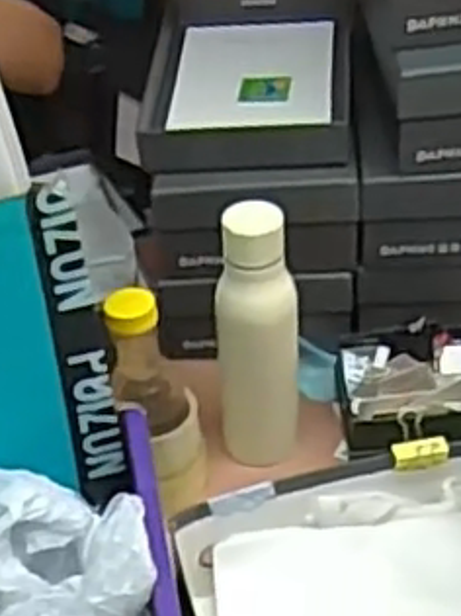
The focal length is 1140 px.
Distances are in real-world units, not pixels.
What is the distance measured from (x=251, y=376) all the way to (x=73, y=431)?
0.194m

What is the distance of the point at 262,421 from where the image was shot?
977 mm

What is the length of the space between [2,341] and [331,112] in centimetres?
45.9

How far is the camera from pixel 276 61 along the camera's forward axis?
115.9cm

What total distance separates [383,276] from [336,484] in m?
0.256

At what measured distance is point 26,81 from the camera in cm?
119.4

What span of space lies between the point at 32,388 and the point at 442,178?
1.330 feet

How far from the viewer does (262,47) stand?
3.866ft

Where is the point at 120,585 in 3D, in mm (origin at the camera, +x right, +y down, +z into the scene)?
(-69, 174, 698)

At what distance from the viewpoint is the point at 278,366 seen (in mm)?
949

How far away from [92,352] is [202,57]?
1.527 ft

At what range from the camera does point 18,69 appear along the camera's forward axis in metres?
1.178

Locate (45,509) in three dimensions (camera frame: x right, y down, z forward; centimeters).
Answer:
(-12.6, 13.7, 76.0)

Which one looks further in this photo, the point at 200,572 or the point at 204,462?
the point at 204,462

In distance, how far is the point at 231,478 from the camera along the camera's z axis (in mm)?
988

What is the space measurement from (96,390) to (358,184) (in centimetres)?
32.2

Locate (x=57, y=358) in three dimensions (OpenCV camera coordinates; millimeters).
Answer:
(-119, 35, 781)

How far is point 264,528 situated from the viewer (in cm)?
84.7

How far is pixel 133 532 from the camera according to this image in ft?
2.345
